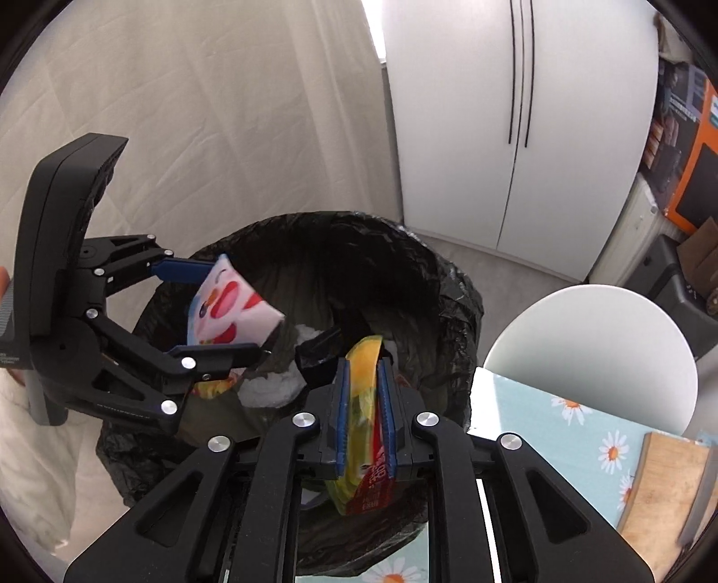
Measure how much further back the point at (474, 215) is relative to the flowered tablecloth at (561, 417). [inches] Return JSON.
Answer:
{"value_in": 36.2}
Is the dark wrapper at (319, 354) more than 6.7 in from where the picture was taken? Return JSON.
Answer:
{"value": true}
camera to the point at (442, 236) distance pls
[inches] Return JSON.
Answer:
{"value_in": 53.5}
